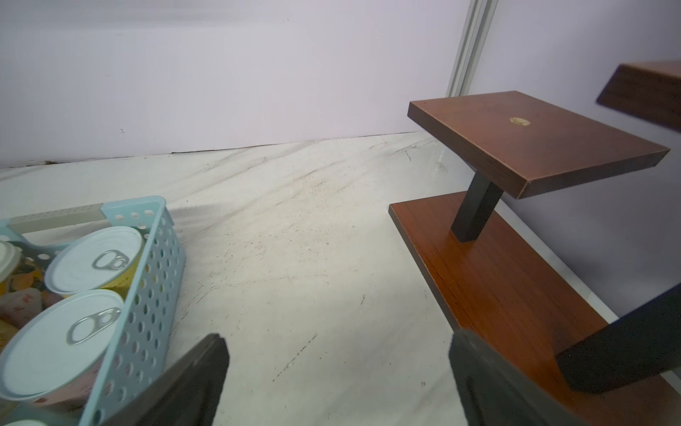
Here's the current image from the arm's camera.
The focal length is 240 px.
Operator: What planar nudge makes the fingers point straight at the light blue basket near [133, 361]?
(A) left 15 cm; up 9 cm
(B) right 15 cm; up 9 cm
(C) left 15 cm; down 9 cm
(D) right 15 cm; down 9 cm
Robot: C
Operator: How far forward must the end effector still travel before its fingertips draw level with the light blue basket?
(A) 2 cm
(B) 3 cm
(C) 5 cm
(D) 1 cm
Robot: C
